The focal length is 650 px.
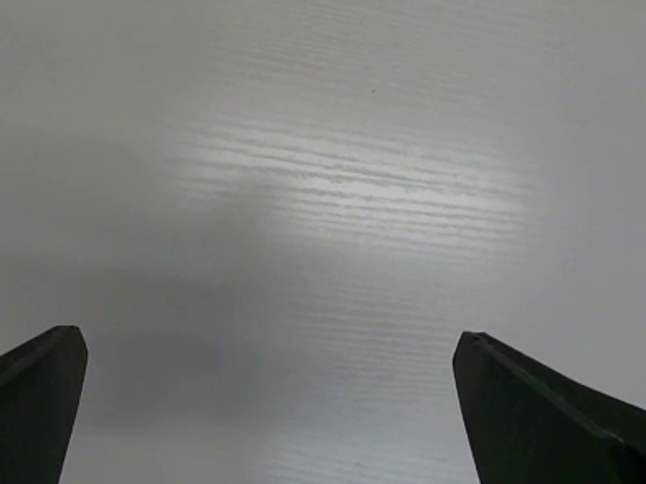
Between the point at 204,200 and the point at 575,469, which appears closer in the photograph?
the point at 575,469

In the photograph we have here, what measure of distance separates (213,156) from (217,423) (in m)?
0.125

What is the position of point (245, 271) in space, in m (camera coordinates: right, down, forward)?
(-0.036, 0.014, 0.299)

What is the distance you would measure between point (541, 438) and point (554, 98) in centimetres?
24.0

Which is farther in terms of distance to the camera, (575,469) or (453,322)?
(453,322)

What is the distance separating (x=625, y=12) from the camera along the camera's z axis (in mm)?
312

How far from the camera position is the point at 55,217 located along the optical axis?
28.7cm

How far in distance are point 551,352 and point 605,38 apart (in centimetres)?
14.9

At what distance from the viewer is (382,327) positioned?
30.8 cm

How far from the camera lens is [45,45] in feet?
0.926

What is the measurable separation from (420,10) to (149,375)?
209mm

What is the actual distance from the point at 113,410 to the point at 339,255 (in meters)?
0.128

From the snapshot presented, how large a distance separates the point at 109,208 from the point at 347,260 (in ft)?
0.366

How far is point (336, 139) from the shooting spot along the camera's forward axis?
30.0cm

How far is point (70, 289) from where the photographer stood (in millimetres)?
290

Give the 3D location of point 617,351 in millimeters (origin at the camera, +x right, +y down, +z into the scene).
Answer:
(142, 53, 323)

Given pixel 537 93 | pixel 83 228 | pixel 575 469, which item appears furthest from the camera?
pixel 537 93

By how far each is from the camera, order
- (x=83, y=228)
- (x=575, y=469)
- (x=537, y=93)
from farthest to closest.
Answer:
(x=537, y=93)
(x=83, y=228)
(x=575, y=469)

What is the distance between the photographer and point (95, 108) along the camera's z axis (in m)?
0.286

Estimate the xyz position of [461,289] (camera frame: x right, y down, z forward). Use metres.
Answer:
(0.065, 0.023, 0.312)

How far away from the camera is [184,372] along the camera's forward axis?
29.9 cm

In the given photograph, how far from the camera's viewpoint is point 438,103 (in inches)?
11.99

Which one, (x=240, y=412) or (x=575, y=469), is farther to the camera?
(x=240, y=412)
